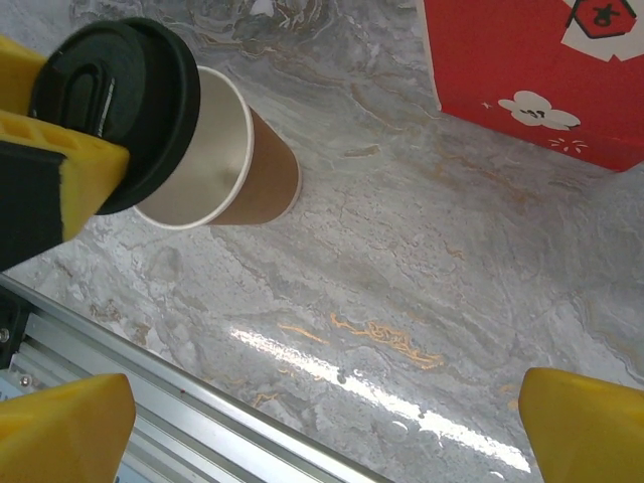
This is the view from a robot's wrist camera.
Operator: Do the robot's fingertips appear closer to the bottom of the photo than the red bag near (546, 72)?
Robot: yes
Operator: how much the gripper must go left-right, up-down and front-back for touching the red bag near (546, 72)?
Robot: right by 8.5 cm; up by 6.7 cm; forward by 9.3 cm
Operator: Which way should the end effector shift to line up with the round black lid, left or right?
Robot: left
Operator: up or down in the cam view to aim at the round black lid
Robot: up
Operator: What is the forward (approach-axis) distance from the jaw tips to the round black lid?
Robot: 10.1 cm
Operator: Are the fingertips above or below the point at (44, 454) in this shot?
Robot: above
